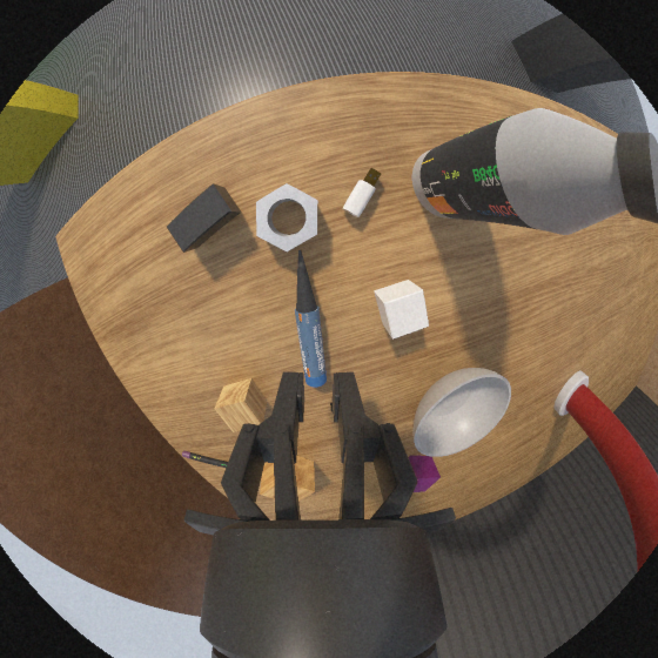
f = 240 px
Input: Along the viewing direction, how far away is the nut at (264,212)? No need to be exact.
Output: It's roughly 0.14 metres from the lens.
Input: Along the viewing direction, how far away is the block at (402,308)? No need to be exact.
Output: It's roughly 0.16 metres from the lens.
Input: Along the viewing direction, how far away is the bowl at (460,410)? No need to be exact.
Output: It's roughly 0.25 metres from the lens.
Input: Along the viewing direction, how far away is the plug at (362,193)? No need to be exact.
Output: It's roughly 0.14 metres from the lens.
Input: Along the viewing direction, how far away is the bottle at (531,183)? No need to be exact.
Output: It's roughly 0.06 metres from the lens.
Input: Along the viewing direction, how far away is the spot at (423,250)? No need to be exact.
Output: It's roughly 0.17 metres from the lens.
